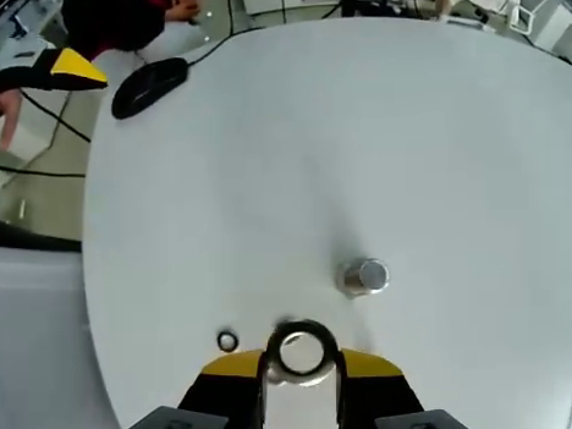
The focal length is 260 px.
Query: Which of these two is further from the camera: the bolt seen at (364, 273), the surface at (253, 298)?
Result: The surface at (253, 298)
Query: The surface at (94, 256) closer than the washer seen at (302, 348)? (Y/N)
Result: N
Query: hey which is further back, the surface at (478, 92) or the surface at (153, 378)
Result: The surface at (478, 92)
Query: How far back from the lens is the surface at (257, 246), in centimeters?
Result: 20.6 cm
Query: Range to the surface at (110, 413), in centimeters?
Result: 17.0 cm
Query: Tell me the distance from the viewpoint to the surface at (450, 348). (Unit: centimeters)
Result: 16.4 cm
